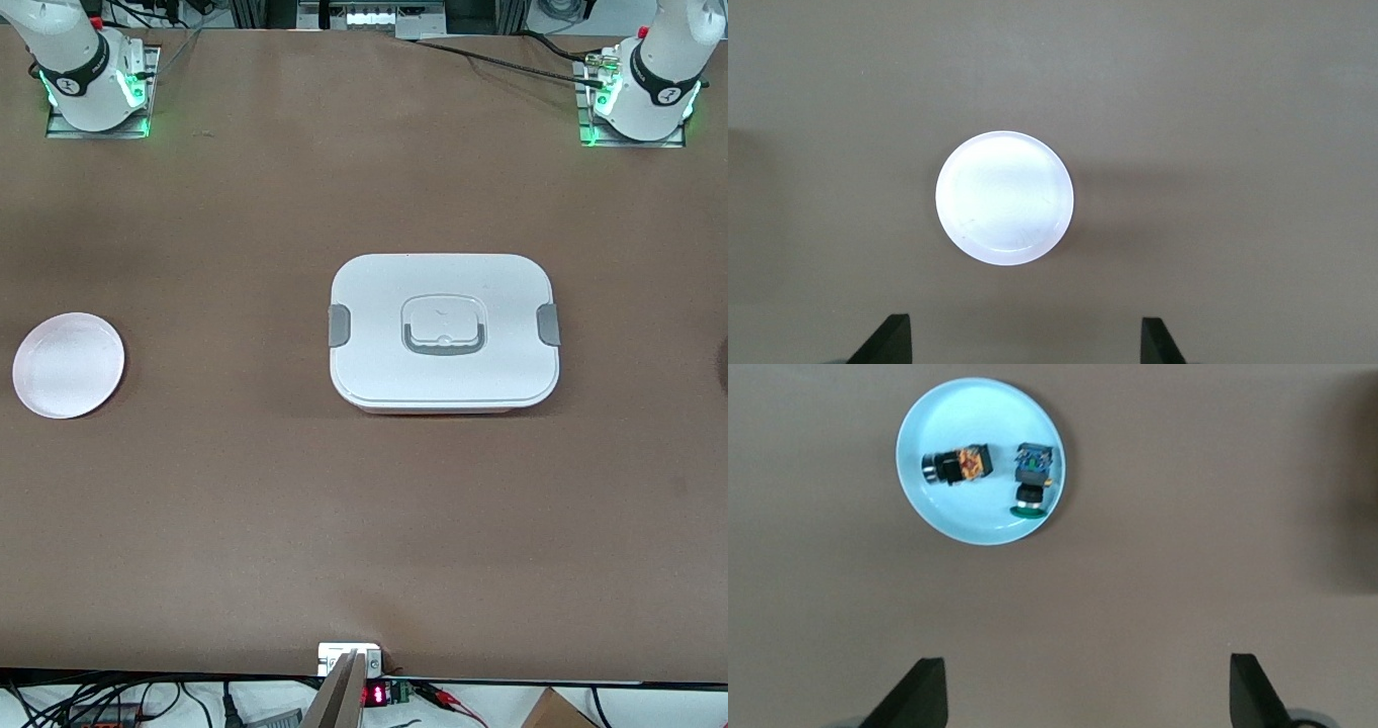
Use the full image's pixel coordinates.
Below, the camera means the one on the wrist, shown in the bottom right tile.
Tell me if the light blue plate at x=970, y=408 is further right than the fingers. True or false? false
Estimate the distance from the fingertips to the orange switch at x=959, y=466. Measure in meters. ~0.388m
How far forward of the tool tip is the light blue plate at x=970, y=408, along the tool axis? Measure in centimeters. ~36.3cm
